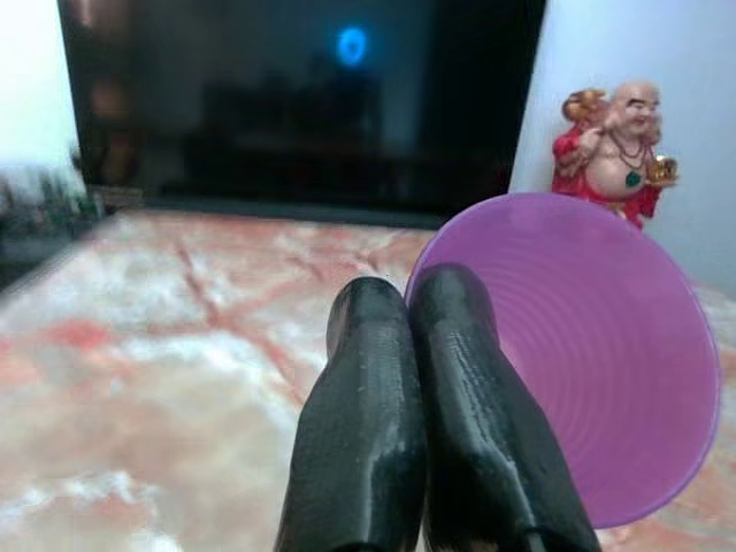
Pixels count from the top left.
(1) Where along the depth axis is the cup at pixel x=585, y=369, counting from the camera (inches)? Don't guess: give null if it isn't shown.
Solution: 5.4 inches or so.
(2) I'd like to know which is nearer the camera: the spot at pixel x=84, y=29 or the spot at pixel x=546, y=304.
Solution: It looks like the spot at pixel x=546, y=304 is nearer.
